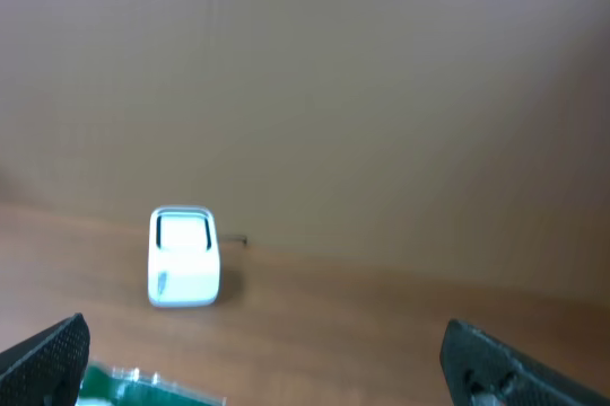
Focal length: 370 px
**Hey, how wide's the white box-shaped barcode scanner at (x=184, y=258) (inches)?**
Somewhere near 3.4 inches.

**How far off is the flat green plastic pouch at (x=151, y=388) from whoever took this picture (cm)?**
Its depth is about 33.5 centimeters.

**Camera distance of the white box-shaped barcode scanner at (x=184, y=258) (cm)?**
I'd say 45.7 centimeters.

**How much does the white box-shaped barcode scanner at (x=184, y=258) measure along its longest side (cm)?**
close to 14.1 centimeters

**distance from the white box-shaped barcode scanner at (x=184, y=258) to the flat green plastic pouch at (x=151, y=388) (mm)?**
It comes to 159 millimeters.

